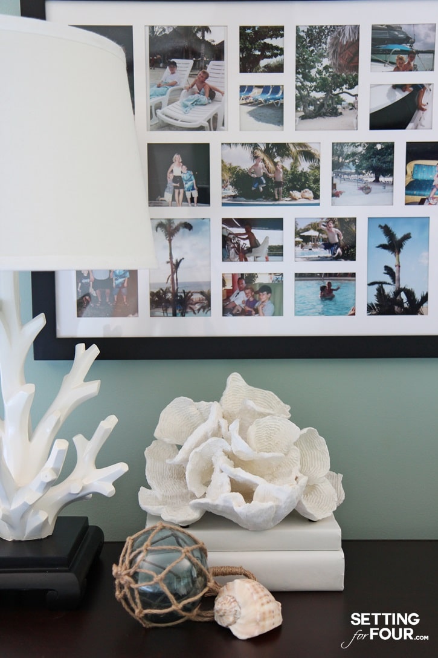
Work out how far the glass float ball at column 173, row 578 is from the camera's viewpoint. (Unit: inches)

It's 42.9 in away.

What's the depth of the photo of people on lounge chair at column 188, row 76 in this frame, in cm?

The photo of people on lounge chair at column 188, row 76 sits about 131.5 cm away.

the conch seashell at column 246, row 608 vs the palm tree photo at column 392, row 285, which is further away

It's the palm tree photo.

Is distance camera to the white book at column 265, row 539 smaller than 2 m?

Yes

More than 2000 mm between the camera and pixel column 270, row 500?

No

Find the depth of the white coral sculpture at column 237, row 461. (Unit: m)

Close to 1.226 m.

